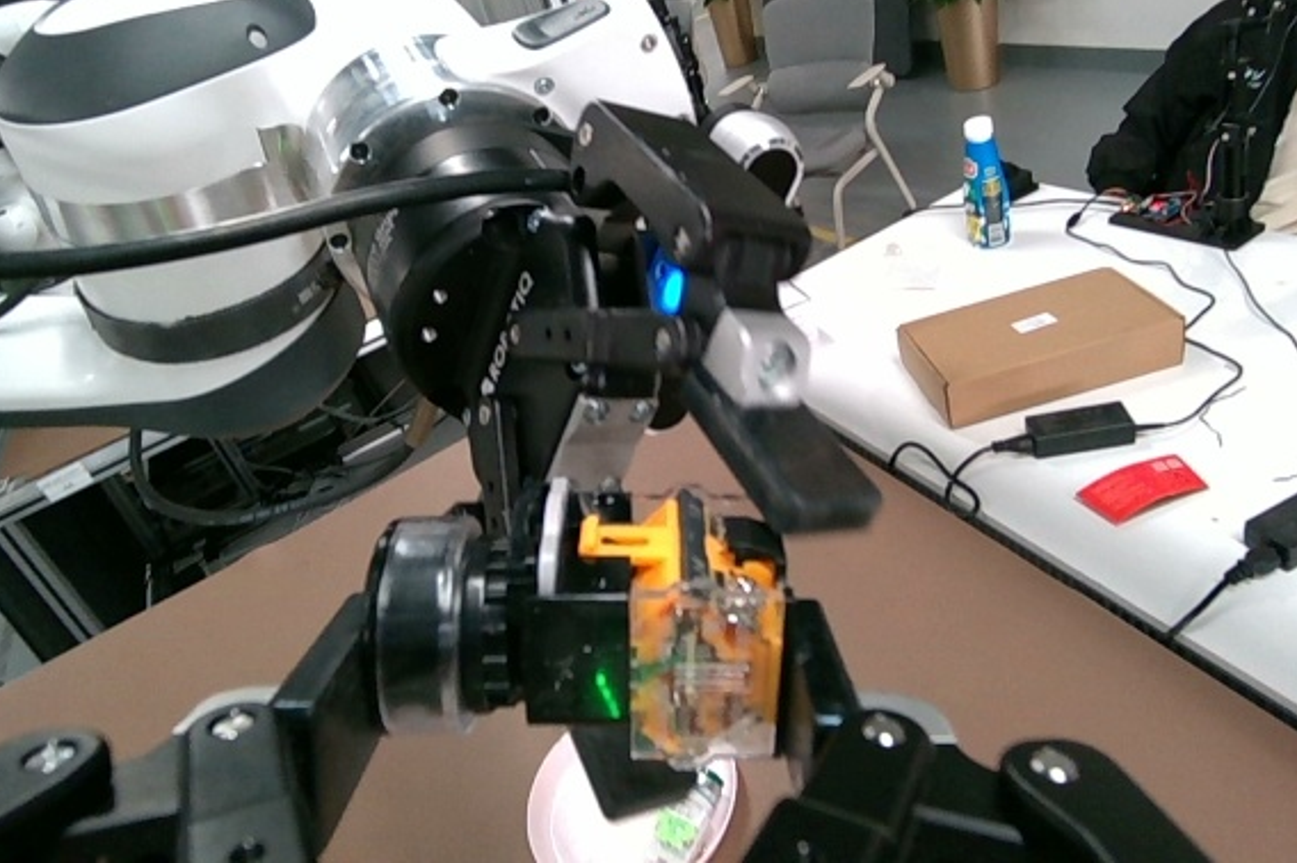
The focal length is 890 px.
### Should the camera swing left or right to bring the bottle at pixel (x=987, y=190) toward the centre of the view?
Right.

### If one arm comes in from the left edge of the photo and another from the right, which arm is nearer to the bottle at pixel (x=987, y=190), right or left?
Right.

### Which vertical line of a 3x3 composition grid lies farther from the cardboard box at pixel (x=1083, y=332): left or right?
Left.

